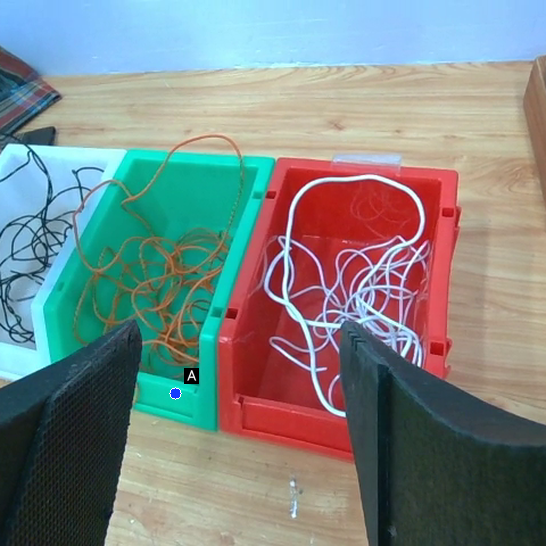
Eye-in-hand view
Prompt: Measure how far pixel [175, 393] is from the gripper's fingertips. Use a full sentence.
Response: Pixel [175, 393] sits 17.0 centimetres from the gripper's fingertips.

